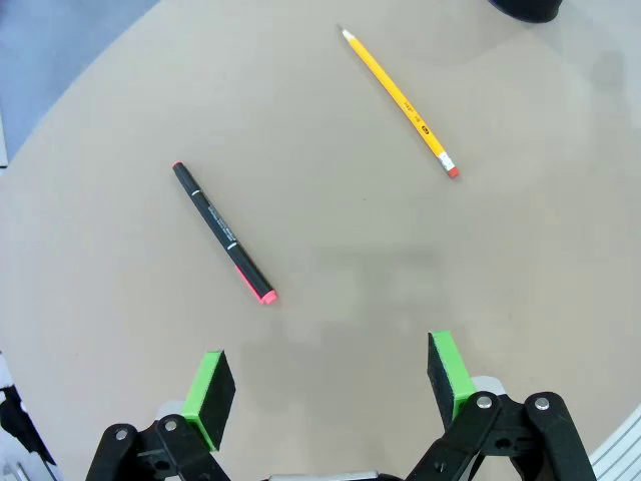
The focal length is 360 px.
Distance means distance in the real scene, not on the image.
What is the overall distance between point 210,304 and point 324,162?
135 millimetres

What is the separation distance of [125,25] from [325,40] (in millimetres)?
244

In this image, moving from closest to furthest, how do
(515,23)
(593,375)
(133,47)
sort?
(593,375) < (515,23) < (133,47)

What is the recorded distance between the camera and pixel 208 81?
0.285 meters

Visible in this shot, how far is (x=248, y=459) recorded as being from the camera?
246 mm

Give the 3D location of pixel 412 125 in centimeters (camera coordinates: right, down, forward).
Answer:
(6.5, -8.9, 25.3)

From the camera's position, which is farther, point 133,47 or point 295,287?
point 133,47

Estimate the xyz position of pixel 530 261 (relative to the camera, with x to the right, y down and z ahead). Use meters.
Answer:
(0.146, 0.010, 0.229)

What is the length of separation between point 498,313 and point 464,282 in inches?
1.32

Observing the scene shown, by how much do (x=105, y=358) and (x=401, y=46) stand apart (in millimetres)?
369

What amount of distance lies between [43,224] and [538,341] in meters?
0.466

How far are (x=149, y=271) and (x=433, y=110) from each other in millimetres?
257

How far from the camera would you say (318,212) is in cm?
25.7

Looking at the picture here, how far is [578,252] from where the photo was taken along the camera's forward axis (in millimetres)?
223

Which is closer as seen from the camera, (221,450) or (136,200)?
(221,450)

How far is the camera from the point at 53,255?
0.297 meters

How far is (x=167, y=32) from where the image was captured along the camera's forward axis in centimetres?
30.1

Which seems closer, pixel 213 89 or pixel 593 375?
pixel 593 375

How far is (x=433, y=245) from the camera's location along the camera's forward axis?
0.794ft

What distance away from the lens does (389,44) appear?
262mm

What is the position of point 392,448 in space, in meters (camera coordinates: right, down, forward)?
(0.049, 0.144, 0.231)

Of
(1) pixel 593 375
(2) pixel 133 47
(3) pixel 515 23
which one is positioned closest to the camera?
(1) pixel 593 375

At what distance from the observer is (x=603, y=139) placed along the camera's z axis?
0.226m
